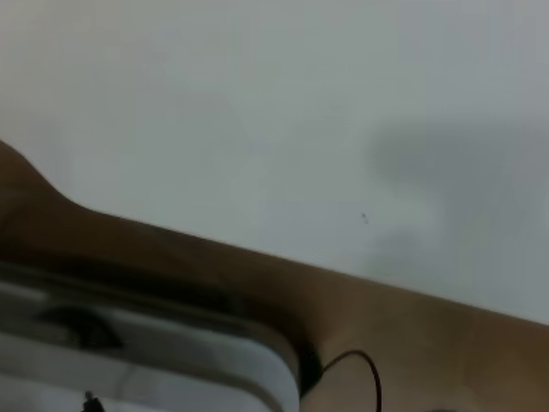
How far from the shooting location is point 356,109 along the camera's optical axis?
0.440m

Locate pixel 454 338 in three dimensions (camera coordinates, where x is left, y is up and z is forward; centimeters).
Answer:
(-24.8, -18.4, 120.4)

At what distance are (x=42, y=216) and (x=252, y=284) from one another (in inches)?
11.78

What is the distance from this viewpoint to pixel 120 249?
1207 mm

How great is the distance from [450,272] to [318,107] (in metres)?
0.108

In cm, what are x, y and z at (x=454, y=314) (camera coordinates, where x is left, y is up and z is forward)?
(-24.7, -14.9, 119.9)

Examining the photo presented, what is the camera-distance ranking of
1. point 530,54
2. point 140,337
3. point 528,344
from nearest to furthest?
point 530,54
point 140,337
point 528,344

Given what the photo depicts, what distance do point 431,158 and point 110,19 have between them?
17.4 cm

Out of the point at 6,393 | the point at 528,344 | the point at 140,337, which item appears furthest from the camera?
the point at 528,344

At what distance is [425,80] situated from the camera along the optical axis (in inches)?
17.16

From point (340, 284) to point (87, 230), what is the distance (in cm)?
35.3

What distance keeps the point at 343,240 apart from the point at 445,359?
31.89 inches

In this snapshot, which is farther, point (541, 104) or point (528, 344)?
point (528, 344)

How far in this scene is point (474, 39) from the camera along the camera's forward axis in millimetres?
432

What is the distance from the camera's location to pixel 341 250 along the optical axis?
17.74 inches

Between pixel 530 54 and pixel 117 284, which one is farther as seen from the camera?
pixel 117 284

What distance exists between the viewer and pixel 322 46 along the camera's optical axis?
43.8 centimetres

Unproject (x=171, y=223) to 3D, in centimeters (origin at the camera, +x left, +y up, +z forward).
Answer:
(5.3, -0.9, 45.2)

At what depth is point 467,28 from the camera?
0.432 meters

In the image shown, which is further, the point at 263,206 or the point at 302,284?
the point at 302,284

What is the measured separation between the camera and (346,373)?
1225mm

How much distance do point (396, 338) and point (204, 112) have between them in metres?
0.824

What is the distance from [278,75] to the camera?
1.445 ft
